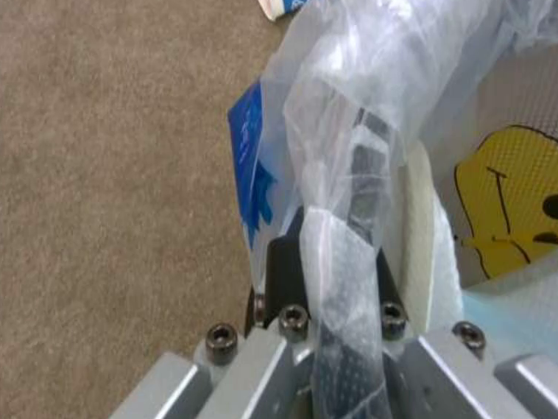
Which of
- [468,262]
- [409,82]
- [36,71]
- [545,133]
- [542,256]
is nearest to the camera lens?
[409,82]

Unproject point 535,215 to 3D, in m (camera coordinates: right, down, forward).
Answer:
(0.156, 0.003, 0.213)

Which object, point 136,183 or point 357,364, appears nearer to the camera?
point 357,364

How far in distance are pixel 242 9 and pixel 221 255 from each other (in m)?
0.284

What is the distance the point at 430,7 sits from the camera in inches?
4.83

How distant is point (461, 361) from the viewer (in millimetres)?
78

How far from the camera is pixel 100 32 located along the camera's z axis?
0.477m

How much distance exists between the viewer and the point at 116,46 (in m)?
0.475

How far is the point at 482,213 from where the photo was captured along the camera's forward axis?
24.1 centimetres

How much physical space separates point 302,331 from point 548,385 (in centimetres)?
5.6

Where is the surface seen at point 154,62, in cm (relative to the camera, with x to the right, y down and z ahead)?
(-16.1, -14.3, 47.6)

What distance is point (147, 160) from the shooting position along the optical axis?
42.8cm

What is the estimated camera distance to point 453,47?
5.08 inches

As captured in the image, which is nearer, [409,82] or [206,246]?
[409,82]

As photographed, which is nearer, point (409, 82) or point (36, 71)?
point (409, 82)

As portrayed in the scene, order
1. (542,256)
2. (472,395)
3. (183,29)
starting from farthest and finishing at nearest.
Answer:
(183,29) → (542,256) → (472,395)

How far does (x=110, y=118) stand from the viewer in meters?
0.438

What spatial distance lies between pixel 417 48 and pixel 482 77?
7.3 cm

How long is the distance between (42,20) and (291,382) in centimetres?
53.1

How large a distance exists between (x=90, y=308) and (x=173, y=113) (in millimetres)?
198

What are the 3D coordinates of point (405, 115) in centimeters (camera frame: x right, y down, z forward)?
(4.1, -2.3, 11.7)

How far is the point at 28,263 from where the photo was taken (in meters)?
0.370

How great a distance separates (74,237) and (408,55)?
380mm
